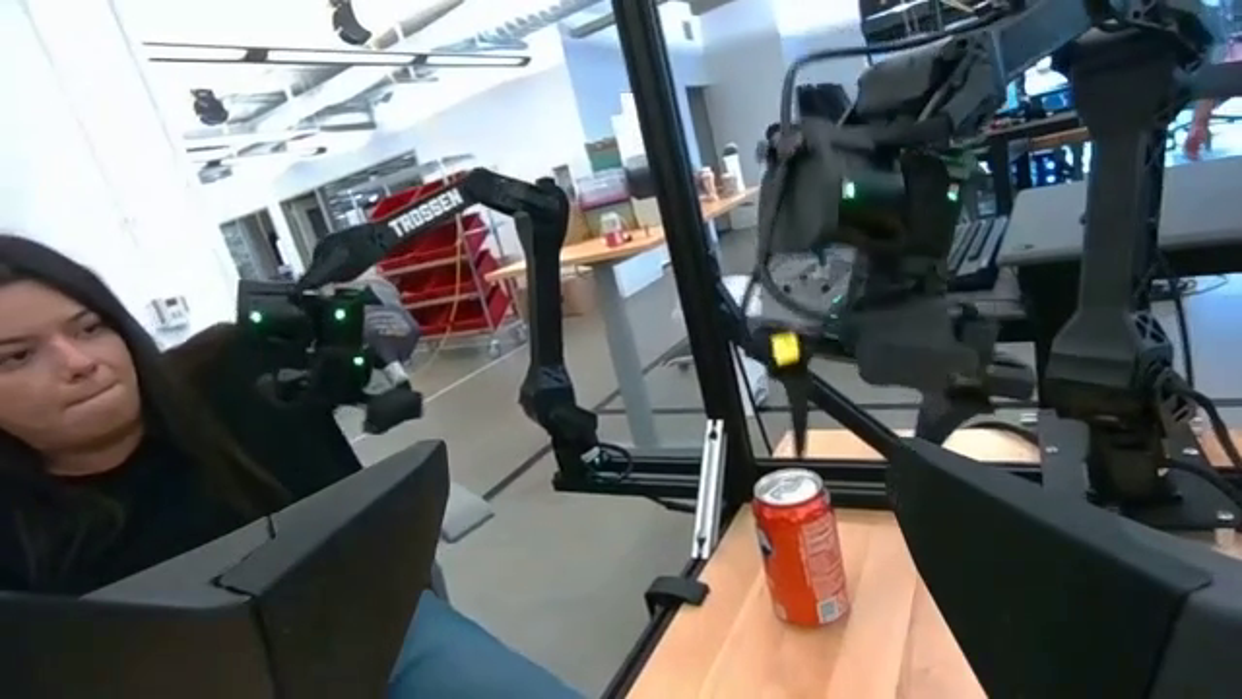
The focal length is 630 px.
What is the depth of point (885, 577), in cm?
56.2
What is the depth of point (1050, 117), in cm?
315.0
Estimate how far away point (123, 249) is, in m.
2.218
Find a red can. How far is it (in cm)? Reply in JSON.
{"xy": [796, 517], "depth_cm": 49.4}
